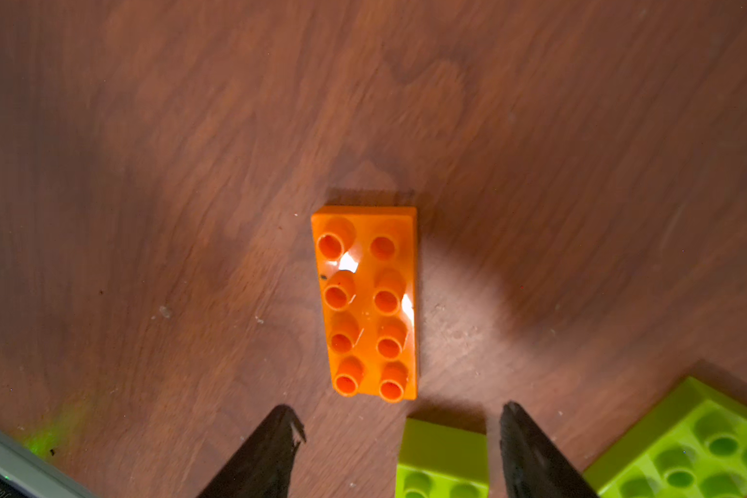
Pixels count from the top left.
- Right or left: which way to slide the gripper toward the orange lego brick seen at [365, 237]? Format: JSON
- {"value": "left"}
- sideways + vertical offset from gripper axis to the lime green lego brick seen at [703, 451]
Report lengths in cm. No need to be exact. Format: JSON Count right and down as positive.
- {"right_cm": 9, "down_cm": 1}
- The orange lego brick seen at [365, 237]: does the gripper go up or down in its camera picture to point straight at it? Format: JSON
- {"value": "up"}
